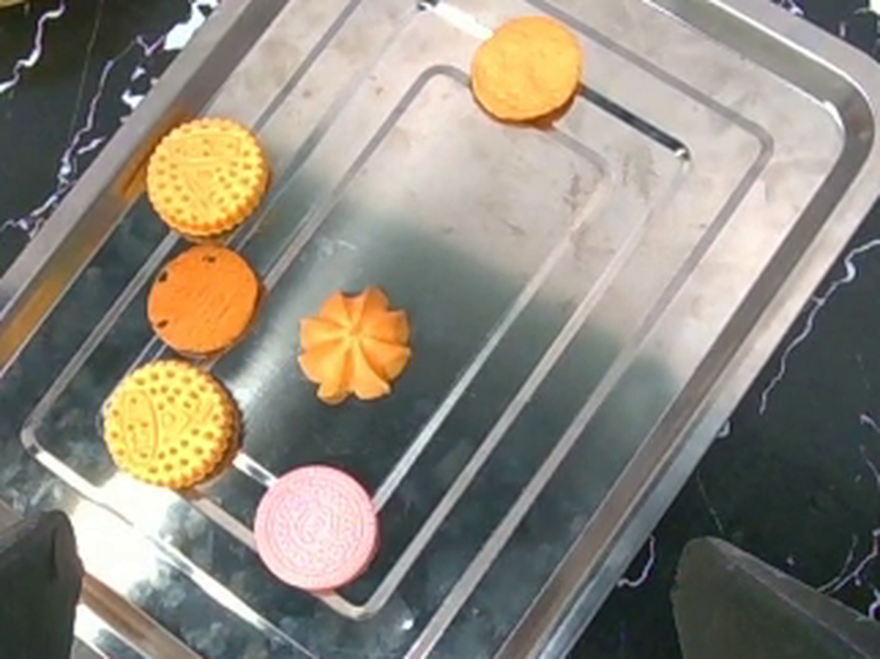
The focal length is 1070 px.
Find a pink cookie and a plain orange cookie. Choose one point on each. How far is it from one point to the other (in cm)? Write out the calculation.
Pink cookie: at (315, 512), depth ≈ 39.2 cm
Plain orange cookie: at (206, 293), depth ≈ 41.3 cm
Offset across the image ≈ 9.3 cm
Depth offset = 41.3 − 39.2 = 2.1 cm
Distance = √(offset across the image² + depth offset²) = √(9.3² + 2.1²) = 9.5 cm
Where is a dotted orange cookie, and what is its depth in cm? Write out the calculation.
Location: (206, 165)
Edge pixels: (164, 219), (249, 134)
Apparent size = √((249 − 164)² + (219 − 134)²) = 120 px
Physical size ≈ 4.7 cm
Distance = focal length × physical size ÷ apparent size = 1070 × 4.7 ÷ 120 = 41.9 cm
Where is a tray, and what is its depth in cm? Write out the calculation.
Location: (599, 272)
Edge pixels: (131, 117), (670, 496)
Apparent size = √((670 − 131)² + (496 − 117)²) = 659 px
Physical size ≈ 25.6 cm
Distance = focal length × physical size ÷ apparent size = 1070 × 25.6 ÷ 659 = 41.6 cm
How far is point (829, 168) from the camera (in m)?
0.406
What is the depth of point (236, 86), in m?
0.438
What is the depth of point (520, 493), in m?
0.394
